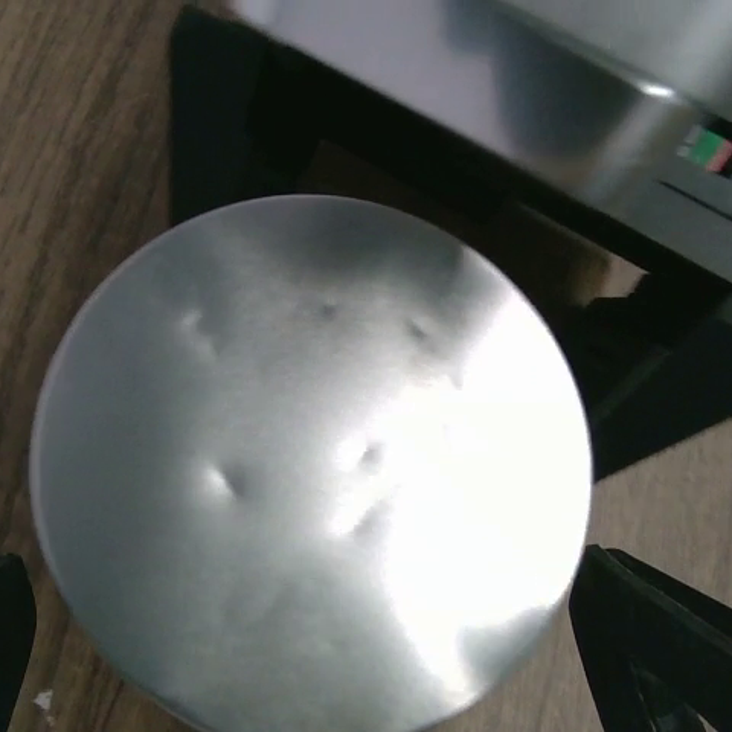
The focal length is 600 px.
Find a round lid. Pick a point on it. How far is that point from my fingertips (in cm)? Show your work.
Where the fingertips would meet: pixel (302, 589), depth: about 9.5 cm
Round lid: pixel (311, 450), depth: about 8.9 cm
Forward = object depth - fingertip depth = 8.9 - 9.5 = -0.6 cm
Right of the fingertips: about 0.1 cm
Down from the fingertips: about -2.3 cm
Total distance = sqrt(forward^2 + right^2 + down^2) = sqrt((-0.6)^2 + 0.1^2 + (-2.3)^2) = 2.4 cm
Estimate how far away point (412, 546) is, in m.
0.086
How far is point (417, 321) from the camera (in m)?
0.092
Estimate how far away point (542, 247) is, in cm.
16.8
